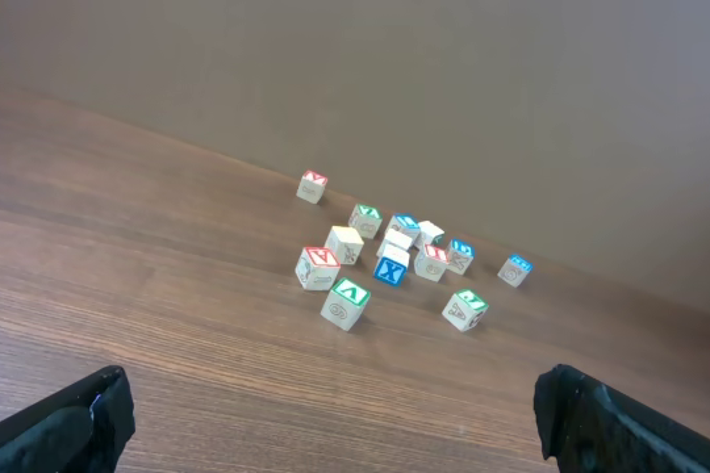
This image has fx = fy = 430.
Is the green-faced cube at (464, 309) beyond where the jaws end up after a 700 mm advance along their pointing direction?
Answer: no
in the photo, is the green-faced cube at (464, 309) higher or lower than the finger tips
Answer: higher
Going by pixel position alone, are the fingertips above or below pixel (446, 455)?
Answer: above
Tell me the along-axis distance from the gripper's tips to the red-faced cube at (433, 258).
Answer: 36.8 cm
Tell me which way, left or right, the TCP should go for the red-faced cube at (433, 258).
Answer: right
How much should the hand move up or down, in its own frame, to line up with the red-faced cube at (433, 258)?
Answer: down by 16.9 cm
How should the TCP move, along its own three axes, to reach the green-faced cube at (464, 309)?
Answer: right by 12.8 cm / down by 18.9 cm / forward by 29.4 cm
